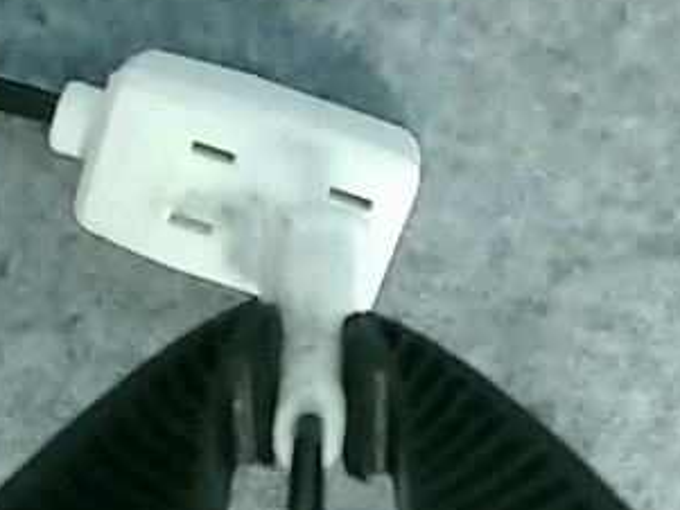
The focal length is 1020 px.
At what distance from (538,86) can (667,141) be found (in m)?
0.022

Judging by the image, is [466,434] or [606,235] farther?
[606,235]

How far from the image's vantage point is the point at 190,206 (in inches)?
5.80

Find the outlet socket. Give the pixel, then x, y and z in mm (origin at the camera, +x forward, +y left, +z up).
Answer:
(186, 170), at (145, 22, 12)

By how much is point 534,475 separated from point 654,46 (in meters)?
0.072

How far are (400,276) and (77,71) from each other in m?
0.059

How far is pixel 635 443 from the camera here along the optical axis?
176 mm

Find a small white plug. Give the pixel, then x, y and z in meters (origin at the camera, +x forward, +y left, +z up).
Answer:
(315,283), at (0.132, 0.003, -0.004)

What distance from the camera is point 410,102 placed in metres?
0.150

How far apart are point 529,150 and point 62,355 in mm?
85

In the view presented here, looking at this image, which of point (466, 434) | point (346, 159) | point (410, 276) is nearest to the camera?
point (466, 434)

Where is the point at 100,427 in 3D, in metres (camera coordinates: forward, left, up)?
(0.105, 0.024, -0.017)

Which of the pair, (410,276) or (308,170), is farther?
(410,276)

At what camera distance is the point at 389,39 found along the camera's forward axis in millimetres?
145

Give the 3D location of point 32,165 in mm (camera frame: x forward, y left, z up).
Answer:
(158, 47, 14)

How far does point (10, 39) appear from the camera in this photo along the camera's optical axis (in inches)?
5.87

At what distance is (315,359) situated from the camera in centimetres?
12.4

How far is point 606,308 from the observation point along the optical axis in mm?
164

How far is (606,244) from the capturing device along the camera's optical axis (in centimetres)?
15.9
